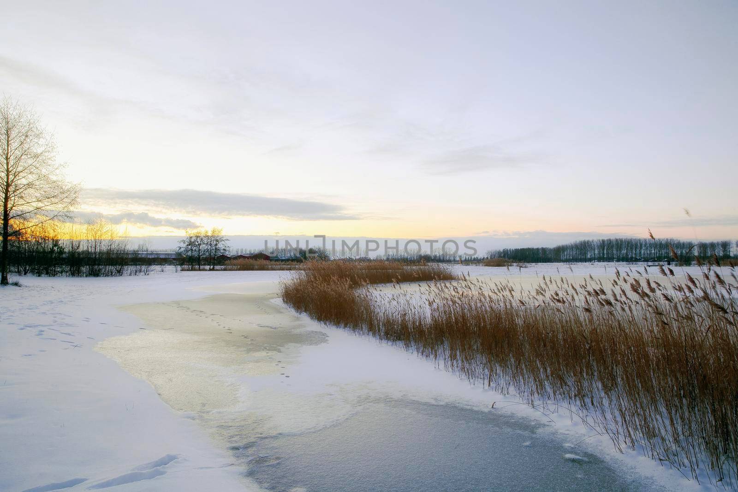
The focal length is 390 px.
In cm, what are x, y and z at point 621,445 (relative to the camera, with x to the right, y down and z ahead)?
(231, 182, 355)

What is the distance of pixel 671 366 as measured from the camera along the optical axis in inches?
149

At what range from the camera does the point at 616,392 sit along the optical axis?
410cm

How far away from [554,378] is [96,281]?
23.8m

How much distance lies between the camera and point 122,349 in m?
6.58

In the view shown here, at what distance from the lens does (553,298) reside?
245 inches

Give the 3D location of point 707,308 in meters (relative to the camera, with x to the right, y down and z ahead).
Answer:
(3.71, 0.69, 4.25)

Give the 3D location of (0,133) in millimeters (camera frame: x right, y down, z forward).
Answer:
(-15162, -4652, 15992)

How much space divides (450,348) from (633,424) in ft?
10.6

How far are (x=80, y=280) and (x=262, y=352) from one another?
19.7m

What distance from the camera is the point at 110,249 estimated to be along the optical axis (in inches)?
1054

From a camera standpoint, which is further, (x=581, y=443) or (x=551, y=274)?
(x=551, y=274)

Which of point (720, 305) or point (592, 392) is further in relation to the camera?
point (592, 392)

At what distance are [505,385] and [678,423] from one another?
77.9 inches

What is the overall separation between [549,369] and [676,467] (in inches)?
85.9

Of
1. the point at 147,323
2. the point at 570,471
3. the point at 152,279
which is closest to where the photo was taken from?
the point at 570,471

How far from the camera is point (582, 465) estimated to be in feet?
10.6

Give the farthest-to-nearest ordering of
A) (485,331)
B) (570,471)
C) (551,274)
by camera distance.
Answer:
(551,274)
(485,331)
(570,471)

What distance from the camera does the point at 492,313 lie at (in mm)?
6773

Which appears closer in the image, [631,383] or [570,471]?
[570,471]

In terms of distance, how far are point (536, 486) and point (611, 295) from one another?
1080 centimetres

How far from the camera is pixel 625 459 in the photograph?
10.8 ft

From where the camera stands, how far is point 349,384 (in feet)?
17.8
